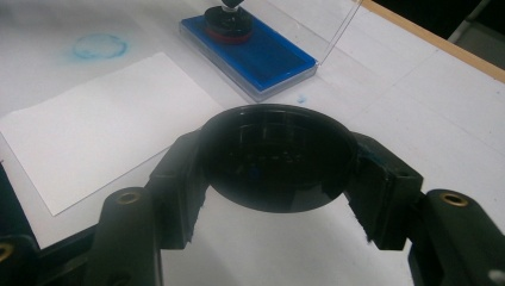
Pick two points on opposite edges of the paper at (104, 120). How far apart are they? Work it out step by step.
True size ≈ 14.7 cm
Edge pixels: (24, 168), (185, 73)
Apparent size = √((185 − 24)² + (168 − 73)²) = 187 px
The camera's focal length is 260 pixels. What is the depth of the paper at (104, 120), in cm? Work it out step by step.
Depth = focal length × true size / apparent size = 260 × 14.7 / 187 = 20.4 cm
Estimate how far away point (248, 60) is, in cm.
26.0
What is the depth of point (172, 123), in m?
0.214
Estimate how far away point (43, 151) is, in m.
0.181
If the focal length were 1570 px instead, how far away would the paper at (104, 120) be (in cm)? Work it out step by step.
Depth = focal length × true size / apparent size = 1570 × 14.7 / 187 = 123.4 cm
